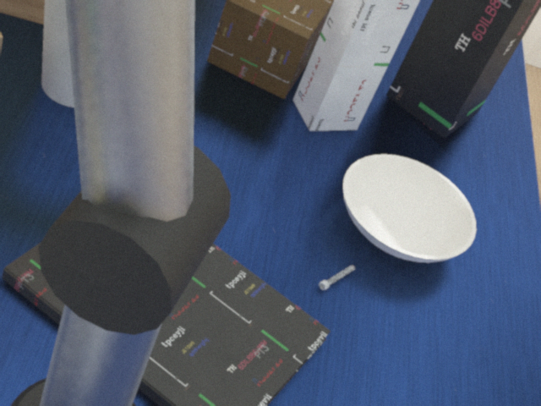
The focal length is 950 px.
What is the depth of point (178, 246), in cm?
35.9
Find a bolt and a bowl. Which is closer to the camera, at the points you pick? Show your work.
Bolt: at (336, 277), depth ≈ 66.2 cm
Bowl: at (408, 208), depth ≈ 73.9 cm
Depths: 66.2 < 73.9
Closer to the camera: bolt
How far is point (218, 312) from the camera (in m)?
0.60
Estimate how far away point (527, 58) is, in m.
2.60
